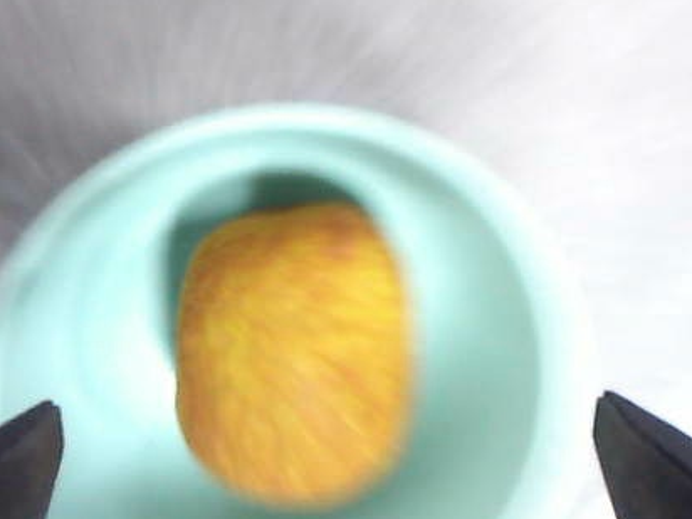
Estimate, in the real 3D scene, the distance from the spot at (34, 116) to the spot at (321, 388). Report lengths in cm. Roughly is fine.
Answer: 10 centimetres
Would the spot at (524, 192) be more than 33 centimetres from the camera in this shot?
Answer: no
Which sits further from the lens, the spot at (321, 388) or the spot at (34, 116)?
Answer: the spot at (34, 116)
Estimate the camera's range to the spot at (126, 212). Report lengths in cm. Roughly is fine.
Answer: 20 centimetres
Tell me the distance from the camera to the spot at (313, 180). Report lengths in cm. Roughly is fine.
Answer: 21 centimetres
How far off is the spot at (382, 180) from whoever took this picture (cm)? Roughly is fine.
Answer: 21 centimetres
